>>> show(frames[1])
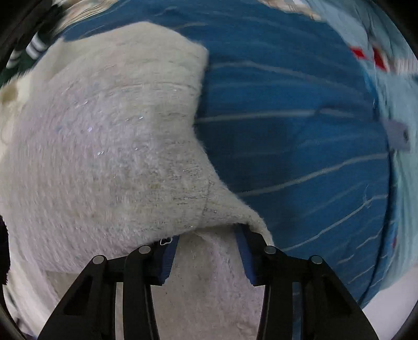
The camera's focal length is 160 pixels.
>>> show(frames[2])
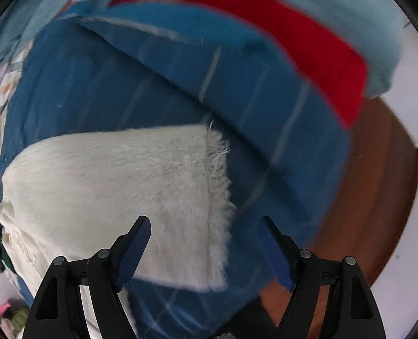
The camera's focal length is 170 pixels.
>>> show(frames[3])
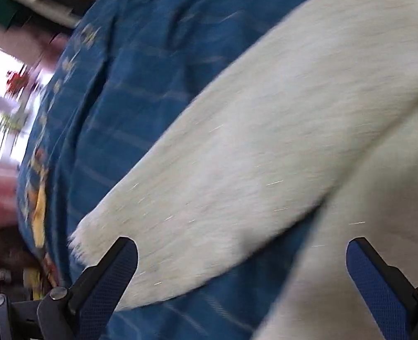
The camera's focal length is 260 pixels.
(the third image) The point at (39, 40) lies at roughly 1140 mm from the camera.
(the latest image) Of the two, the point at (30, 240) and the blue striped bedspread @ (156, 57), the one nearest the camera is the blue striped bedspread @ (156, 57).
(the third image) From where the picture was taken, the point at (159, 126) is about 339 mm away.
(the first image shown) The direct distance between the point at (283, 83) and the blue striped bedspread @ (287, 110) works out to 32 mm.
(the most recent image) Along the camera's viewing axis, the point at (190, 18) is 356 mm out.
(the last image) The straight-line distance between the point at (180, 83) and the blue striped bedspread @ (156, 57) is 87 mm.
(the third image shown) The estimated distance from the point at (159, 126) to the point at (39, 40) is 1442 mm.
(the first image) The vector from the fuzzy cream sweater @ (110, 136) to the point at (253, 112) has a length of 120 mm.
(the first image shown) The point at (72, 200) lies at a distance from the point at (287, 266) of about 144 mm.
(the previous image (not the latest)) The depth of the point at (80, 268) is 62 mm.
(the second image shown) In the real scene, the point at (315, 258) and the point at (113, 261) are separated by 104 mm, point to point.
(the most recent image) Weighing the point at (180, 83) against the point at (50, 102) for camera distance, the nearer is the point at (180, 83).
